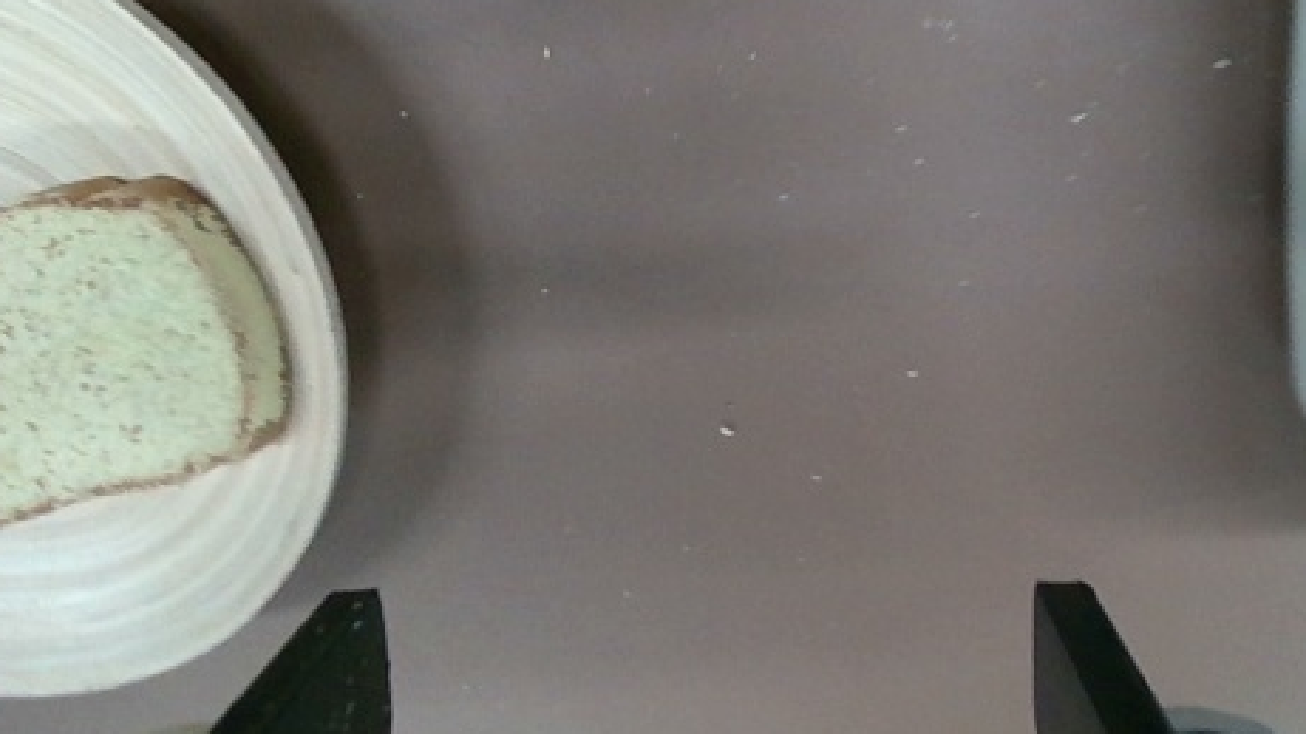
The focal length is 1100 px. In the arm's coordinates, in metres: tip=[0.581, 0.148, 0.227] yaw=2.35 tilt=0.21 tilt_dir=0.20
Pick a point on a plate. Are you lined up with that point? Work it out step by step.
Plate: pixel (24, 80)
Where the gripper would land: (818, 198)
Offset right in the image ~ -0.259 m
Offset up in the image ~ 0.044 m
Image right, in the arm's axes = (cos(yaw), sin(yaw)) = (cos(2.35), sin(2.35)) = (-0.703, 0.711)
Image up, in the arm's axes = (-sin(yaw), cos(yaw)) = (-0.711, -0.703)
Move = offset right * image right + offset up * image up = -0.259 * (-0.703, 0.711) + 0.044 * (-0.711, -0.703) = (0.151, -0.215) m
Goal = tip + move = (0.581, 0.148) + (0.151, -0.215) = (0.732, -0.067) m
Length of the move = sqrt(0.151**2 + (-0.215)**2) = 0.263 m
Lined up (within 0.02 m)? 0.263 >= 0.02, so no
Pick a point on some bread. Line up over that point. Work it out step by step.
Bread: pixel (86, 335)
Where the gripper would land: (818, 198)
Offset right in the image ~ -0.247 m
Offset up in the image ~ -0.042 m
Image right, in the arm's axes = (cos(yaw), sin(yaw)) = (cos(2.35), sin(2.35)) = (-0.703, 0.711)
Image up, in the arm's axes = (-sin(yaw), cos(yaw)) = (-0.711, -0.703)
Move = offset right * image right + offset up * image up = -0.247 * (-0.703, 0.711) + (-0.042) * (-0.711, -0.703) = (0.204, -0.146) m
Goal = tip + move = (0.581, 0.148) + (0.204, -0.146) = (0.785, 0.002) m
Length of the move = sqrt(0.204**2 + (-0.146)**2) = 0.251 m
Already lined up (within 0.02 m)? 0.251 >= 0.02, so no
